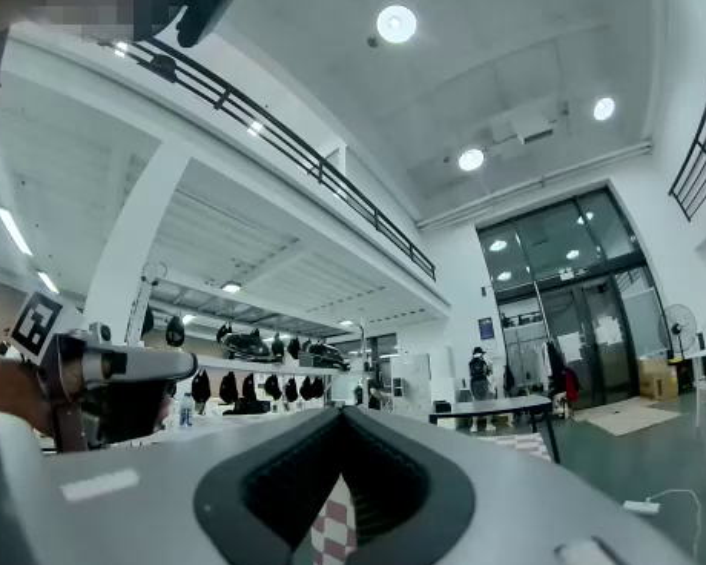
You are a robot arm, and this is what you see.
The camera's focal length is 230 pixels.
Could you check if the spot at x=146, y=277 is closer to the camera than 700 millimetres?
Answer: No
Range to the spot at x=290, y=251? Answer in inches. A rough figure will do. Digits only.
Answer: 101
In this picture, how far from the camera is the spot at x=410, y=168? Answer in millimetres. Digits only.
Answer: 5229
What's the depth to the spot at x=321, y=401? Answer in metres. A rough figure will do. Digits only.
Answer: 2.31
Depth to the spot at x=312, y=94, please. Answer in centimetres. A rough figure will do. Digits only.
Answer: 291
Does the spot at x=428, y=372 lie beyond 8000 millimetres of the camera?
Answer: No
